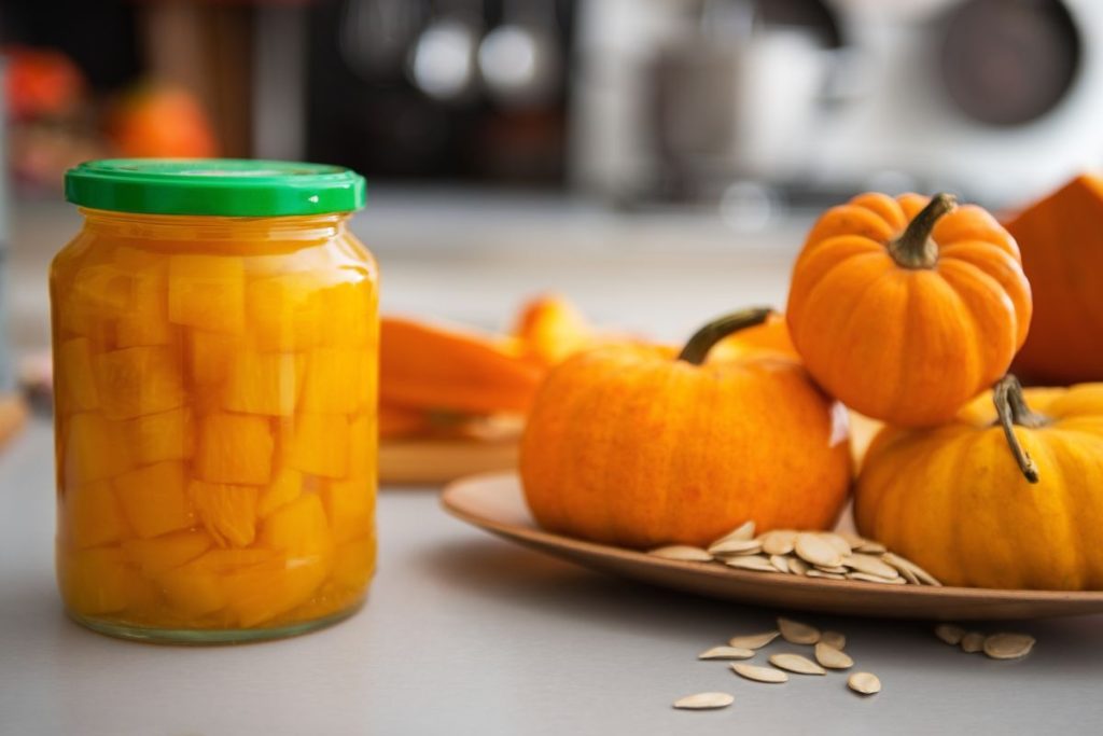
Q1. What's the depth of the green screw lid located at (213, 188) in this frame (cm)?
A1. 54.4

Q2. What distance separates the ribbed pumpkin located at (684, 444) from the camera (cm)?
A2. 60.3

Q3. Where along the depth axis is the diced pumpkin cube located at (99, 582), counting from the camera (cm)?
A3. 56.4

Q4. How far is it from the yellow pumpkin chunk located at (139, 380) over to the glass jar located at (215, 399) (cm)?
A4. 2.0

Q5. Tell me the distance from the camera to the yellow pumpkin chunk located at (139, 380). [cm]
A5. 55.0

